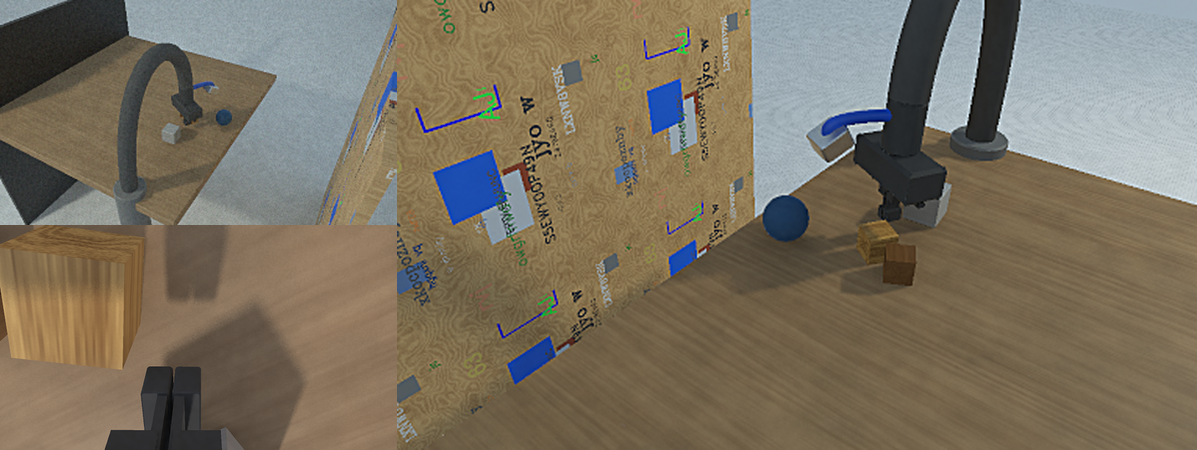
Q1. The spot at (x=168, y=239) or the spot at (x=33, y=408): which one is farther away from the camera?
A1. spot at (x=33, y=408)

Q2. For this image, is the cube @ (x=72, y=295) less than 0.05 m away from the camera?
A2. No

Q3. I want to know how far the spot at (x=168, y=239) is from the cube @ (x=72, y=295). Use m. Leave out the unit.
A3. 0.044

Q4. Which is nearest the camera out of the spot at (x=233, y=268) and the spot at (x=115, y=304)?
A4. spot at (x=115, y=304)

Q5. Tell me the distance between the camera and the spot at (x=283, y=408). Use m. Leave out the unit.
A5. 0.163

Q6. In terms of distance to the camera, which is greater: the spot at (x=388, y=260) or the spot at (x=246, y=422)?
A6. spot at (x=246, y=422)

